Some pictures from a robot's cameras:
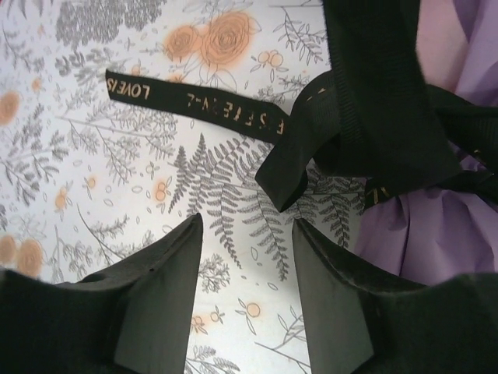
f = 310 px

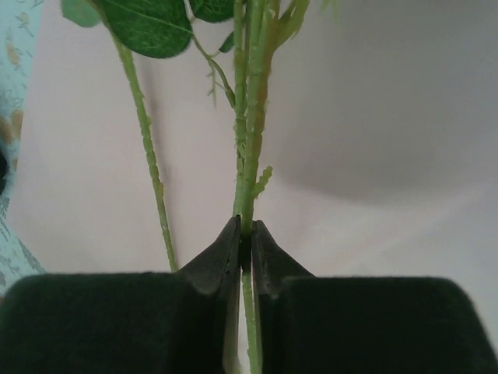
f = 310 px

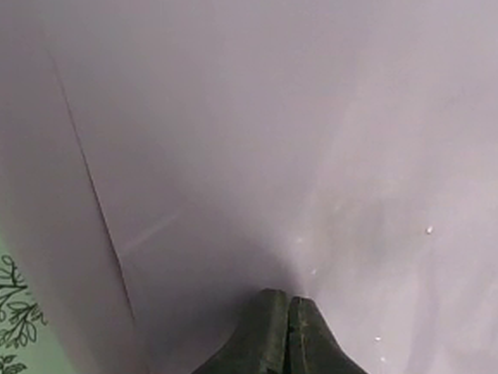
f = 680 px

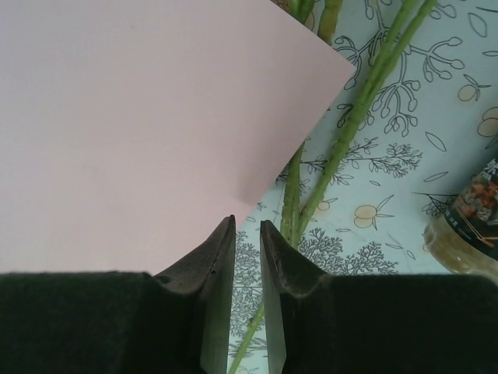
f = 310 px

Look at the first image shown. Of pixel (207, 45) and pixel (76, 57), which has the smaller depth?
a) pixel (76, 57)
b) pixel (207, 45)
b)
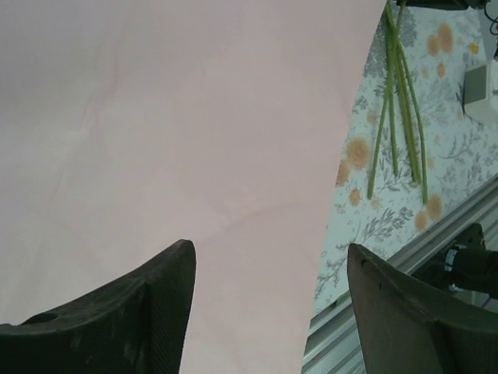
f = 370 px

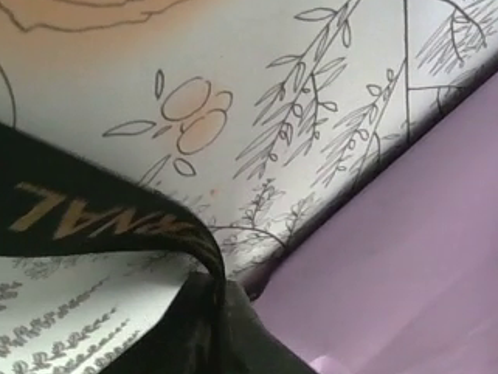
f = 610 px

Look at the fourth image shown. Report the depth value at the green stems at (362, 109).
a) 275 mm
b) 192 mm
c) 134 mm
c)
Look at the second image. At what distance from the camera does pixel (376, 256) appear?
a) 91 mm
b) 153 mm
b)
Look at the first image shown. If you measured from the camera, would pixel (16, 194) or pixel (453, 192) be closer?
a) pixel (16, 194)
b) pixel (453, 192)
b)
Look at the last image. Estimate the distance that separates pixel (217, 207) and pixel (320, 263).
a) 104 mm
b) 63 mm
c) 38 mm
b)
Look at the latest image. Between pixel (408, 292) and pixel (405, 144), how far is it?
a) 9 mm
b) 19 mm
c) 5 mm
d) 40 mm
d)
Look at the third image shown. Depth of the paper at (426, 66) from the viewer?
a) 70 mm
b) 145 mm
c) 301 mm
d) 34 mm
b)
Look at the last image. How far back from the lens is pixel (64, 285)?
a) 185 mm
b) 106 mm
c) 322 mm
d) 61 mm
b)
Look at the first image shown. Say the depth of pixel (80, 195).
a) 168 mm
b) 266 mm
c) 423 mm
b)
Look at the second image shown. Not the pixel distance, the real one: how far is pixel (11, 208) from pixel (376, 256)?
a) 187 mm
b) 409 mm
b)
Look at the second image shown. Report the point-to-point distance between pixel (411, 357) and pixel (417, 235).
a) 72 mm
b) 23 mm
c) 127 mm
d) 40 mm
c)
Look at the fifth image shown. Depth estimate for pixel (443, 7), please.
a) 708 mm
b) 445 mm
b)
